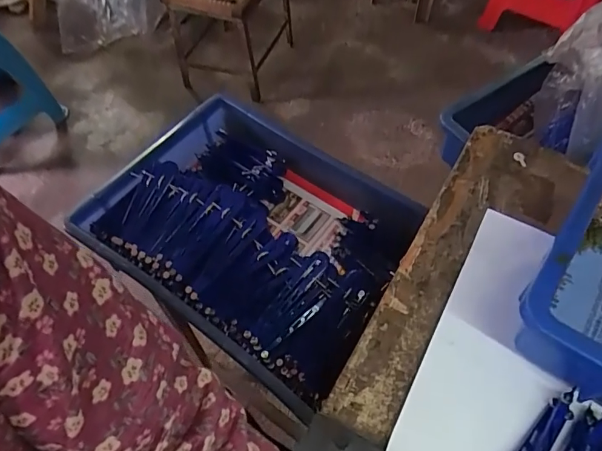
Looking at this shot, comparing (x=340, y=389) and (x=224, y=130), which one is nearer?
(x=340, y=389)

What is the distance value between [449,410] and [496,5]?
1.49 m

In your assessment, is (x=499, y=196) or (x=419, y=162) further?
(x=419, y=162)

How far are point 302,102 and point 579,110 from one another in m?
1.28

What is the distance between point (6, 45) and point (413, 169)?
139.2cm

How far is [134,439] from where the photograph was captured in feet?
0.76

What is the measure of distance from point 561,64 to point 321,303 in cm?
36.1

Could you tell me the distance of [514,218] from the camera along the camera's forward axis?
16.61 inches

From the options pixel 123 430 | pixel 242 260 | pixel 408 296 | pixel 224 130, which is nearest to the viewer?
pixel 123 430

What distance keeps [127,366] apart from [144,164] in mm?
404

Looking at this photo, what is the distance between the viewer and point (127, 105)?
5.759 feet

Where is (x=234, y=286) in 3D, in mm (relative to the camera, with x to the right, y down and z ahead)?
(-76, 69, 510)

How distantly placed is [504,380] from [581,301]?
101 millimetres

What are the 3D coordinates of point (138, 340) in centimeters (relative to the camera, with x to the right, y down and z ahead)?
(-8.6, 6.1, 23.9)

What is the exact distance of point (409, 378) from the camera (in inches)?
13.31

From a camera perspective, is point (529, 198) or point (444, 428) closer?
point (444, 428)

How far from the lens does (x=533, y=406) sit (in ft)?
1.06

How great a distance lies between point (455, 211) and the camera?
1.383ft

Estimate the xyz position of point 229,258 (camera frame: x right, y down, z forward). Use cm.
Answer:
(-8.2, 3.8, 52.2)

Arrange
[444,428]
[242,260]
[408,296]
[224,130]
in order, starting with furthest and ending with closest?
[224,130] → [242,260] → [408,296] → [444,428]

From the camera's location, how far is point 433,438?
307 millimetres

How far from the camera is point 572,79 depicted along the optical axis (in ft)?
1.57

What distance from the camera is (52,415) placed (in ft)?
0.67
